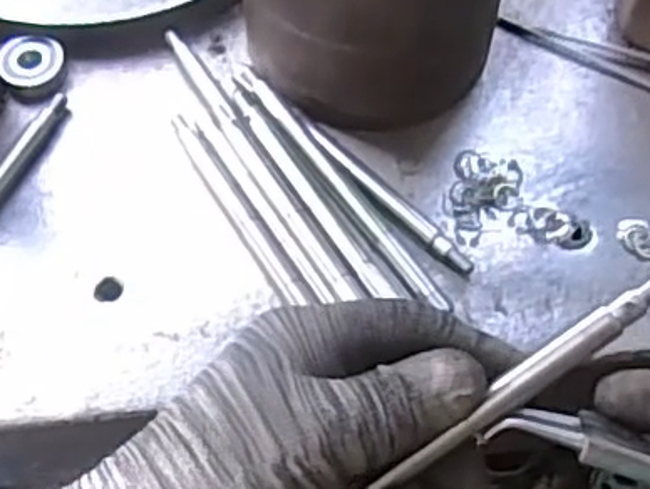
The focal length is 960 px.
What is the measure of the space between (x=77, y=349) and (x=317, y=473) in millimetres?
198

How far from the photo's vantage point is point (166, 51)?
20.54 inches

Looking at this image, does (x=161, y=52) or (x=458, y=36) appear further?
(x=161, y=52)

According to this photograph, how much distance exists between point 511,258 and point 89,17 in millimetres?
257

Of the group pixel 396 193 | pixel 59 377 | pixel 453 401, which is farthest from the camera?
pixel 396 193

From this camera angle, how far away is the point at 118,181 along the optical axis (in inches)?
19.11

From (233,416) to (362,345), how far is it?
5.3 cm

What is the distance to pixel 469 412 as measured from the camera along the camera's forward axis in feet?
0.995

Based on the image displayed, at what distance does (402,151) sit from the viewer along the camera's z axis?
19.56 inches

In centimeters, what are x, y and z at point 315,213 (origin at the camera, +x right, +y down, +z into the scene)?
(-0.4, -1.4, 45.0)

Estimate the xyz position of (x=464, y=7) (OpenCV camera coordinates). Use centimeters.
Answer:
(6.5, -11.0, 45.6)

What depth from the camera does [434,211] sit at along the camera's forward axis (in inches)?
18.54

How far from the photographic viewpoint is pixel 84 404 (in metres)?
0.425

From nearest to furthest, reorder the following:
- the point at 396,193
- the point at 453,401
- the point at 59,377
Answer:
the point at 453,401, the point at 59,377, the point at 396,193

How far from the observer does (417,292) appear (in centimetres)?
44.2

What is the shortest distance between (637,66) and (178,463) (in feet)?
1.177

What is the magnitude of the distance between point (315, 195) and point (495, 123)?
0.363 feet

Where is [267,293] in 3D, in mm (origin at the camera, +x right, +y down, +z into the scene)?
(-27, 23, 446)

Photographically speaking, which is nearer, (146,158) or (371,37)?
(371,37)

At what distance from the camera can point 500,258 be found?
0.462 meters

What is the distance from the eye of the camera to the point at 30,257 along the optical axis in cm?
46.7

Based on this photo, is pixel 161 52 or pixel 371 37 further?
pixel 161 52

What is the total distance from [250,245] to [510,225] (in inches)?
4.99
